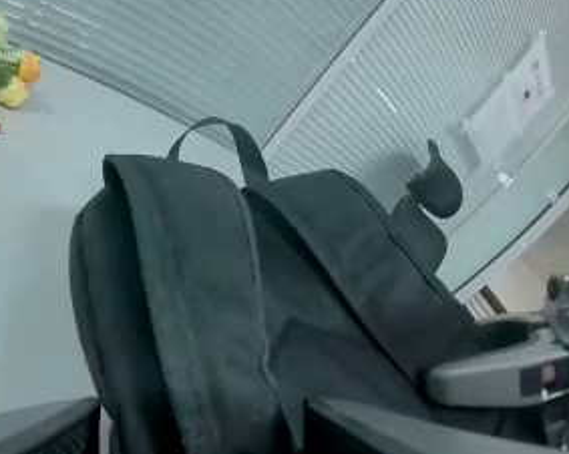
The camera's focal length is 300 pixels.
- What's the depth to point (97, 107)?
- 408 millimetres.
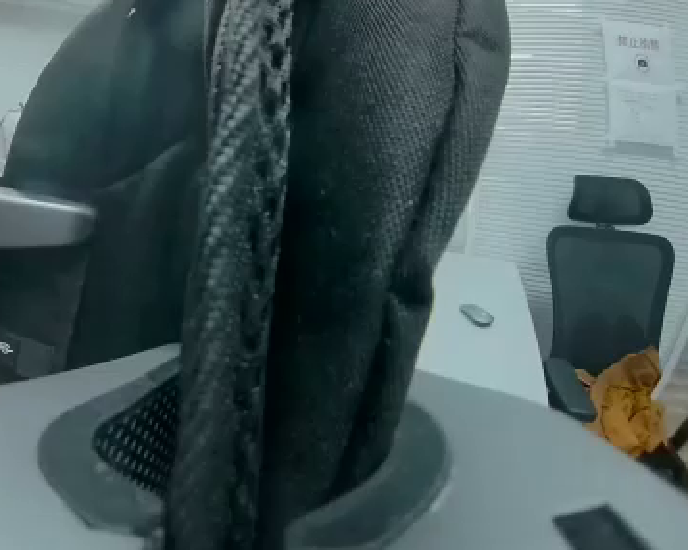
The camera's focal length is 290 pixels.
- What's the depth to point (473, 304)?
- 844 millimetres.
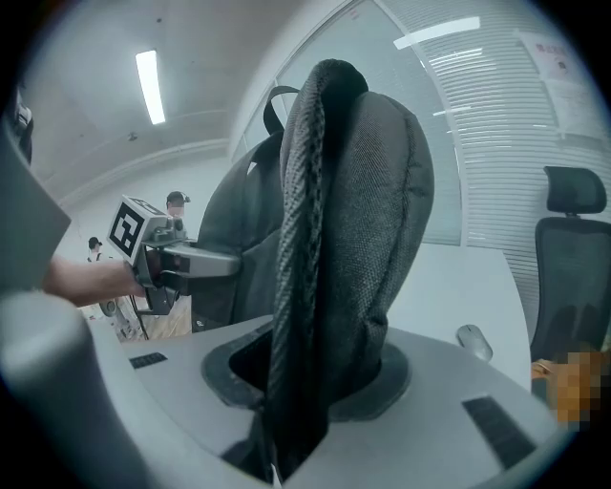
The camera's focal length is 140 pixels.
- What's the depth to point (374, 195)?
- 65 millimetres.
